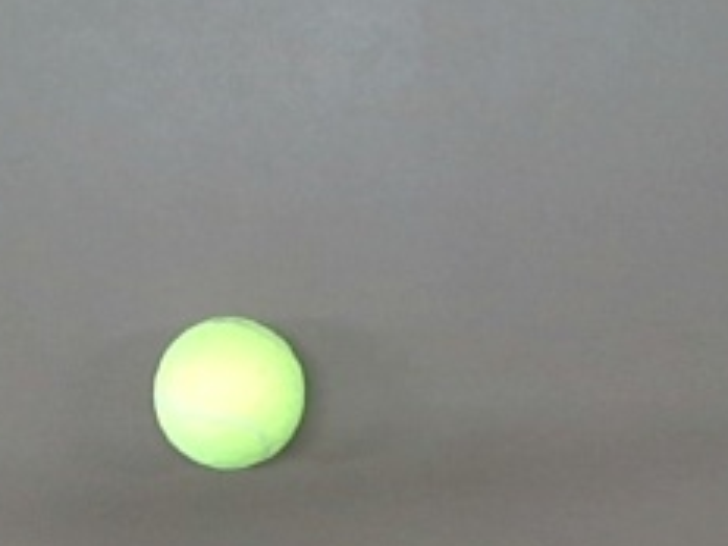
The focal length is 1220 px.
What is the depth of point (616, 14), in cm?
52.7
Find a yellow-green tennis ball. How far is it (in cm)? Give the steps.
Position in the image: (230, 378)
Edge pixels: (229, 318), (229, 469)
Size in pixels = 469 - 318 = 151 px
Real size ≈ 6.5 cm
Distance = focal length * real size / size in pixels = 1220 * 6.5 / 151 = 52.5 cm
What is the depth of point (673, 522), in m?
0.574
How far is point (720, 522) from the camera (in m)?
0.573
